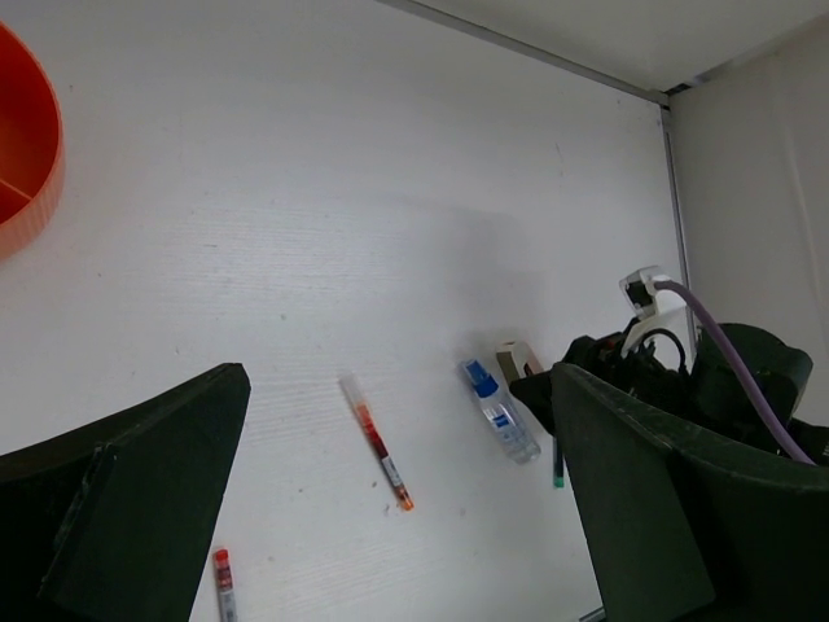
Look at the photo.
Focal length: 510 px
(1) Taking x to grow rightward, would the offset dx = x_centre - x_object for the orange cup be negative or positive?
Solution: Positive.
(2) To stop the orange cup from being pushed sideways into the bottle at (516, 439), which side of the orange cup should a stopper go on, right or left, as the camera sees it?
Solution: Right.
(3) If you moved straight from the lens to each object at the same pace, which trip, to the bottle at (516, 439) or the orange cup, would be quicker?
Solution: The orange cup.
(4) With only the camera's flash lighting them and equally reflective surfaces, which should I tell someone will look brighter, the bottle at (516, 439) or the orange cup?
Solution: The orange cup.
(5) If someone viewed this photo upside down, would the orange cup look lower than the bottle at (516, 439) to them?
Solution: Yes.
